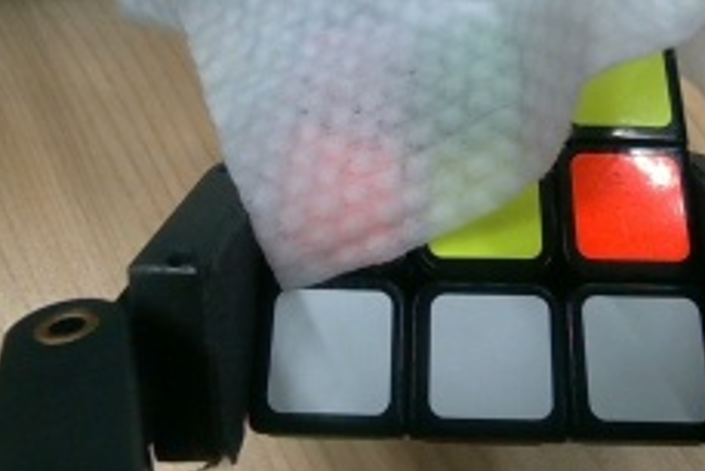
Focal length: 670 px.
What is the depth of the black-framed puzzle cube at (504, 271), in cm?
8.5
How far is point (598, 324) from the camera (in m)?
0.08
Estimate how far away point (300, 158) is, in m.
0.10
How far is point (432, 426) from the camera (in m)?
0.08
